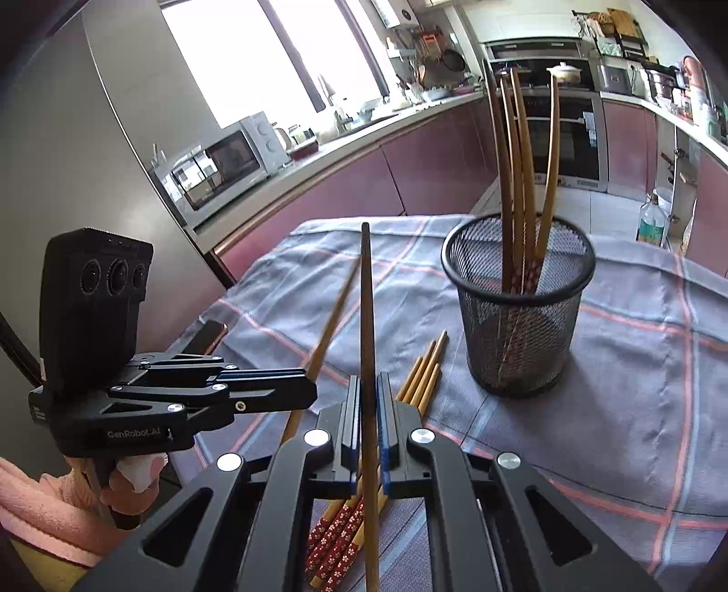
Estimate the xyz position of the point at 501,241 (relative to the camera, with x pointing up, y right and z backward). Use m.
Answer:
(0.050, 0.092, -0.169)

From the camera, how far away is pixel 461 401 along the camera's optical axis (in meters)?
0.184

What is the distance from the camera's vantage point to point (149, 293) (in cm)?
45.3

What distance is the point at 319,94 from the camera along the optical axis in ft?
4.326

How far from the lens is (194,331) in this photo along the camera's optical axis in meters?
0.404

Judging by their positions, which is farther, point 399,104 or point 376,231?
point 399,104

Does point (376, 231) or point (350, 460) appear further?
point (376, 231)

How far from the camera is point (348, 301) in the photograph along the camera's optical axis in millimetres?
313

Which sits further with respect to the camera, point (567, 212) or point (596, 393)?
point (567, 212)

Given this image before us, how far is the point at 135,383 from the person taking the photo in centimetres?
11.2

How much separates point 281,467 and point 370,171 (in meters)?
1.025

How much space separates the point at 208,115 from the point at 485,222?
4.557ft

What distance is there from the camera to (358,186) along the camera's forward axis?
2.947 ft

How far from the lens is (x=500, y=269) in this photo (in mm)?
178

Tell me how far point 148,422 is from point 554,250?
0.740 ft

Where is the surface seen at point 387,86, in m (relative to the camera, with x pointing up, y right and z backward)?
(1.788, 0.169, -1.637)

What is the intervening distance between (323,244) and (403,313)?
22.1cm

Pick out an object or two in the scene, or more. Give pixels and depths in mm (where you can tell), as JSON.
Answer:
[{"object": "microwave", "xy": [223, 164], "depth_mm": 728}, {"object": "plastic bottle", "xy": [653, 221]}, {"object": "black mesh cup", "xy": [523, 305]}, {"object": "darker chopstick", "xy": [366, 319], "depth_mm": 143}]
